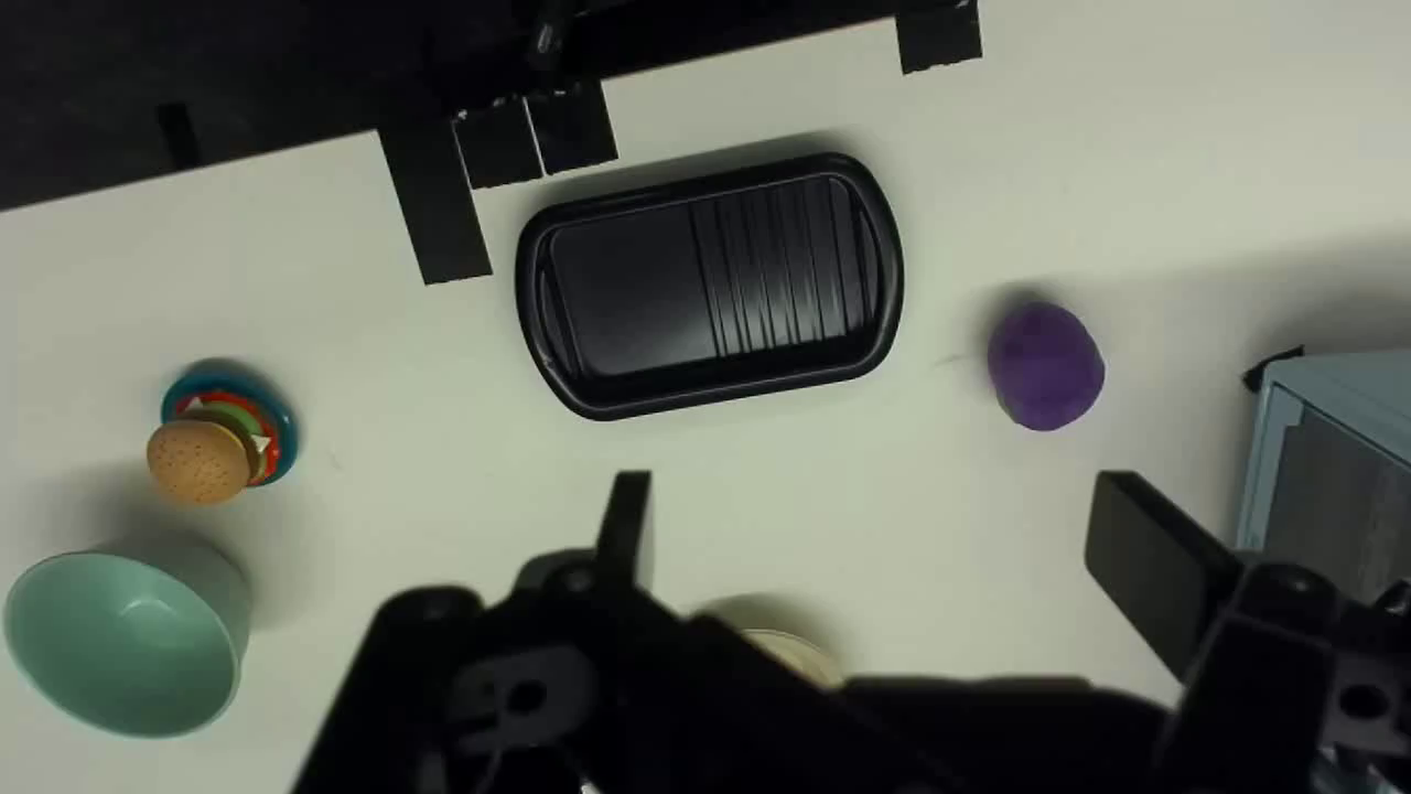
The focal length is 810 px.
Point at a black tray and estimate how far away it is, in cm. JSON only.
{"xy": [649, 292], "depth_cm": 57.1}
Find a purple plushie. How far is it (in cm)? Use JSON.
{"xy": [1045, 366], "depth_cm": 53.6}
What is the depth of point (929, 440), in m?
0.614
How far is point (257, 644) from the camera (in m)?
0.702
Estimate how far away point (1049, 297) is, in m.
0.569
